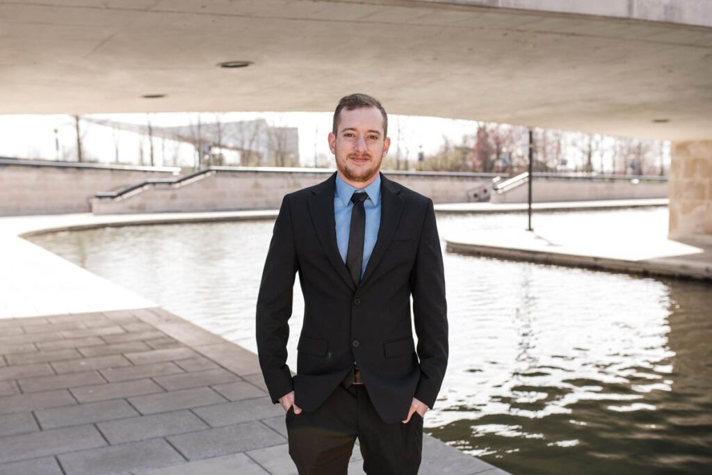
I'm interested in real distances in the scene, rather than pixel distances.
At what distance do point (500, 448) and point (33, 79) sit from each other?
710cm

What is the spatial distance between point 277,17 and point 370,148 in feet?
12.8

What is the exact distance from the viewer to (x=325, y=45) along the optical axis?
748 cm

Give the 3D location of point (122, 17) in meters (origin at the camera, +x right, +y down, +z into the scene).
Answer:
(-1.86, -1.76, 6.02)

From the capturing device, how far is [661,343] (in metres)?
9.08

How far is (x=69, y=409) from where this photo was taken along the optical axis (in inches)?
229

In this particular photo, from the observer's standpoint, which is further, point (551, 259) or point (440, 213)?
point (440, 213)

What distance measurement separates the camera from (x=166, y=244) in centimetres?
2161

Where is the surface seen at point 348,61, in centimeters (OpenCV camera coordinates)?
(-9, -196, 842)

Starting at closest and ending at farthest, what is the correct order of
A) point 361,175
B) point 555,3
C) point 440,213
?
1. point 361,175
2. point 555,3
3. point 440,213

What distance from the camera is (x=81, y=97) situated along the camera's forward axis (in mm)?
11102

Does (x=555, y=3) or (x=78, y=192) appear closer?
(x=555, y=3)

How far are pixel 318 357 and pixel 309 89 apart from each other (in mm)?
8366

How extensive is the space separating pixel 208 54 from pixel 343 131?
18.2 ft

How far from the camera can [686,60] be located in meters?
8.75

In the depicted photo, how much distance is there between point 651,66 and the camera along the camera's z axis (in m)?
9.16

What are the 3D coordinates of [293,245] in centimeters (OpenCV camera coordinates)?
(-23, 3, 280)

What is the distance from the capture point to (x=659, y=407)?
6773 millimetres

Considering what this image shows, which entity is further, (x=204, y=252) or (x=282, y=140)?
(x=282, y=140)

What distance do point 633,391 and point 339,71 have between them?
4.89 m

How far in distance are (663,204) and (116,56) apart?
41.3 meters

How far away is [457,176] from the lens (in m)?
50.7

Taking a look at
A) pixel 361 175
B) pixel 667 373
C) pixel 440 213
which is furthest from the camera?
pixel 440 213
